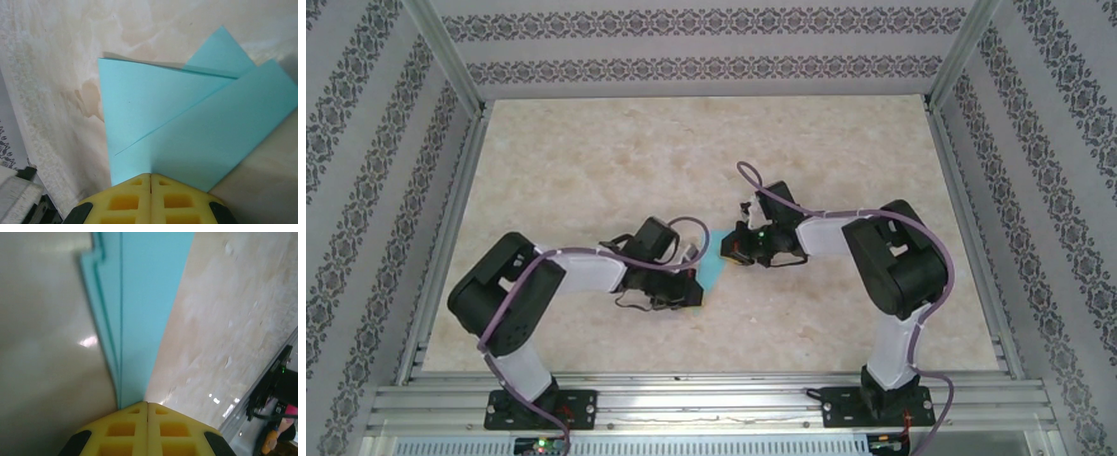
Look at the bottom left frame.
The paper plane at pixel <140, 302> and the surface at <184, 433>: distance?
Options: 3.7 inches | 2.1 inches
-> 2.1 inches
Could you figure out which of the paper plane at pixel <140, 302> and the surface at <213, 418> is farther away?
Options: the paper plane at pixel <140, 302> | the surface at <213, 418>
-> the surface at <213, 418>
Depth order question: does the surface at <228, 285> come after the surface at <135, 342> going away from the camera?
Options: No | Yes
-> Yes
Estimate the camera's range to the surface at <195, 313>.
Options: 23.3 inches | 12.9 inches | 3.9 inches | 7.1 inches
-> 3.9 inches
